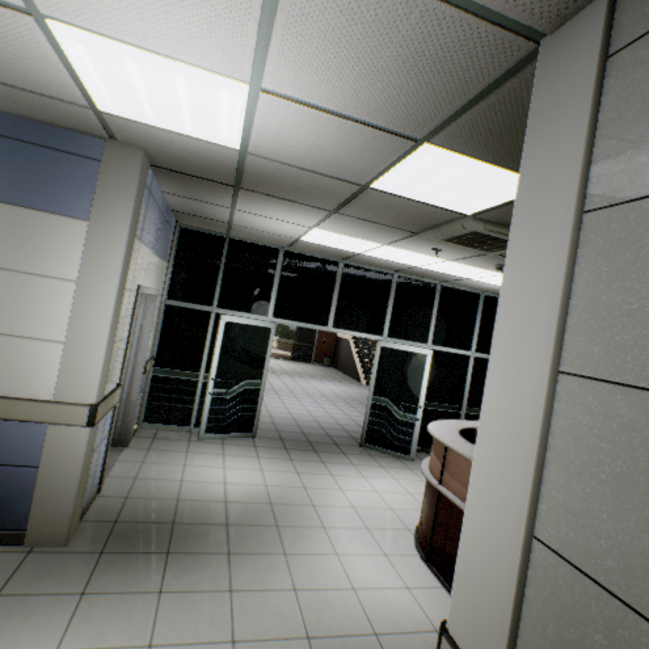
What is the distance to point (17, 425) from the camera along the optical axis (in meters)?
3.44

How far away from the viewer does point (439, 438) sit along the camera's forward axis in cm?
411

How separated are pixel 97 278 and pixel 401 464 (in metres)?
5.50

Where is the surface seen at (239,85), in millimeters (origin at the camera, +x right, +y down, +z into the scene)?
(-447, -1271, 2211)

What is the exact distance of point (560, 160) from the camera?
1.30 meters

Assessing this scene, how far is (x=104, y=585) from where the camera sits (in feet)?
10.4

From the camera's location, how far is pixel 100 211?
347 centimetres

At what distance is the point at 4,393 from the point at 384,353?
558cm

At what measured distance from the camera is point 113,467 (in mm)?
5189

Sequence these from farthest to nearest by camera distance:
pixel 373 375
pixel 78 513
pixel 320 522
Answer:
1. pixel 373 375
2. pixel 320 522
3. pixel 78 513

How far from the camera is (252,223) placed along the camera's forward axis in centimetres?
575

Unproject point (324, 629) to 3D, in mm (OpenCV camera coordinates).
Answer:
(10, 2146, 3040)

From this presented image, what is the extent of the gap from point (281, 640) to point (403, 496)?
10.3 feet

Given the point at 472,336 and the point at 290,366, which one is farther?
the point at 290,366

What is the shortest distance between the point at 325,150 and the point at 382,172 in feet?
1.60

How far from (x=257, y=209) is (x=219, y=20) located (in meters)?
3.17

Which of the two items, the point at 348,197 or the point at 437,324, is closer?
the point at 348,197

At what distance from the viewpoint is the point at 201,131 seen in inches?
115

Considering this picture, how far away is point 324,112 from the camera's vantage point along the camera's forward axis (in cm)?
232

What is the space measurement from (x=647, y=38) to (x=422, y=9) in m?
0.72

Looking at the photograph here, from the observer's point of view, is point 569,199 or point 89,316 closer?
point 569,199

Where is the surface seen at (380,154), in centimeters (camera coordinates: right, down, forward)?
(38, -113, 272)

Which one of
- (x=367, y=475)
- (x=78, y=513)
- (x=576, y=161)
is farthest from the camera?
(x=367, y=475)
